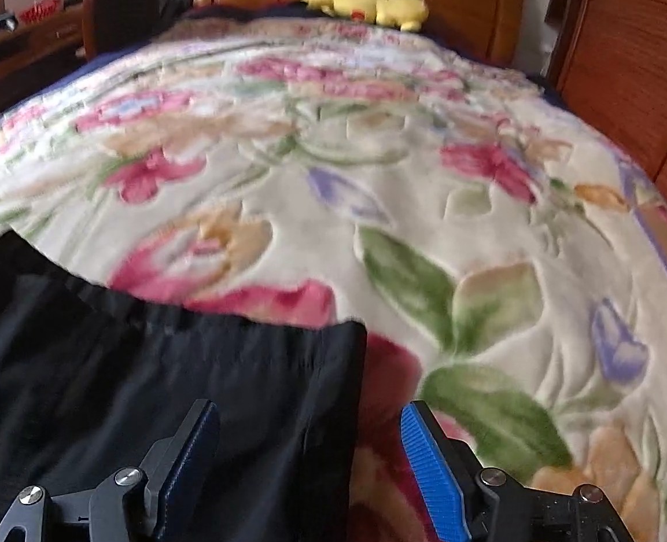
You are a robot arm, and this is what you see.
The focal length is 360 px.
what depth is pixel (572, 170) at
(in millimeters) 470 mm.
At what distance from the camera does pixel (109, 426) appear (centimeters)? 13.3 cm.
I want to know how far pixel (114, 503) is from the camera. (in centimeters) 5.5 cm.
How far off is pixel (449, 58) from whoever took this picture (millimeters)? 1159 mm.
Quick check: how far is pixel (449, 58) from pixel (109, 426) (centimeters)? 146.5 cm.
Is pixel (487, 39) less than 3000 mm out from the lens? Yes.
